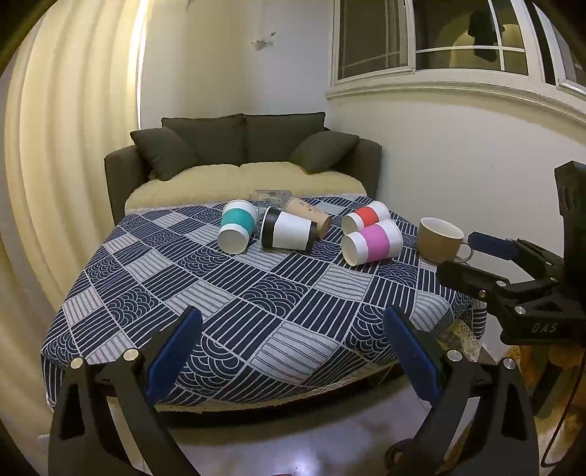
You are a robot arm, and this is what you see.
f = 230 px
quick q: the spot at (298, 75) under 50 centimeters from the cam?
no
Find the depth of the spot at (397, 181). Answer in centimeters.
96.2 centimeters
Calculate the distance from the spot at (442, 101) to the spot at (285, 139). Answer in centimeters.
94.0 centimeters
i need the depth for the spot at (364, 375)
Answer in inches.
11.5 inches
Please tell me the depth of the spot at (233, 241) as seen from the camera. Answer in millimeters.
377 millimeters
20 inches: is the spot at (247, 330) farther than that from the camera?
no
